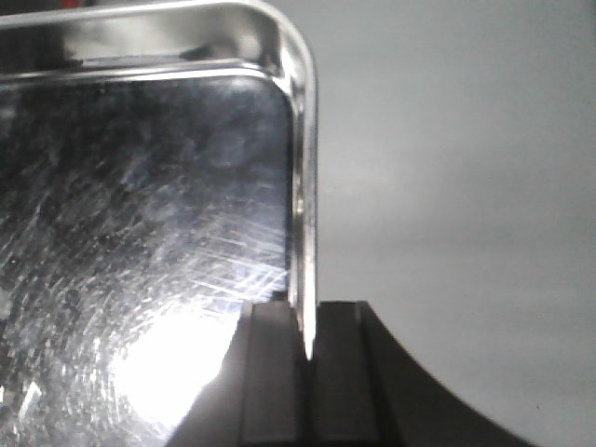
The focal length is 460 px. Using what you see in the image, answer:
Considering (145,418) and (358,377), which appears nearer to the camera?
(358,377)

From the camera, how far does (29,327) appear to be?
0.156 metres

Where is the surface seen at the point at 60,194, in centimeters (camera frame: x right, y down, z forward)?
(-8.5, -0.5, 16.6)

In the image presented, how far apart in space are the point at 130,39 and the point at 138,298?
0.090m

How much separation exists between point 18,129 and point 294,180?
0.106 metres

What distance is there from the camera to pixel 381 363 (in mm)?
83

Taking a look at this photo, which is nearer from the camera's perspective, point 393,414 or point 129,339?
point 393,414

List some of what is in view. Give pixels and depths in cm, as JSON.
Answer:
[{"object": "tray", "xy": [141, 214], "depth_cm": 16.0}]

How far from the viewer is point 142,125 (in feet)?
0.547

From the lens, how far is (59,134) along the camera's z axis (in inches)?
6.71

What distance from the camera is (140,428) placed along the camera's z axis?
0.143 m

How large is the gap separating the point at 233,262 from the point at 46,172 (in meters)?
0.078

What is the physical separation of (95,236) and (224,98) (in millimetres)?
66

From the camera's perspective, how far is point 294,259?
0.150m

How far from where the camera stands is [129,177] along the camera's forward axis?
16.4cm

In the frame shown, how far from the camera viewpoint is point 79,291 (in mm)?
156

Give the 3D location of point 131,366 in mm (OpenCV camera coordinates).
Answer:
(-53, 50, 148)
